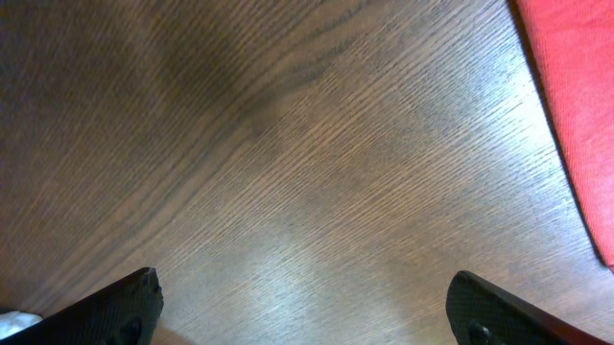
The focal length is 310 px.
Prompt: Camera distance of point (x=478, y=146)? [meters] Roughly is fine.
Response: 0.16

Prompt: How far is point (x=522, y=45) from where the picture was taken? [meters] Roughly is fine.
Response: 0.13

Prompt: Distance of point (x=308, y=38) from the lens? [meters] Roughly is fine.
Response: 0.14

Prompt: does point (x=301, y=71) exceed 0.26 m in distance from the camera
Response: no

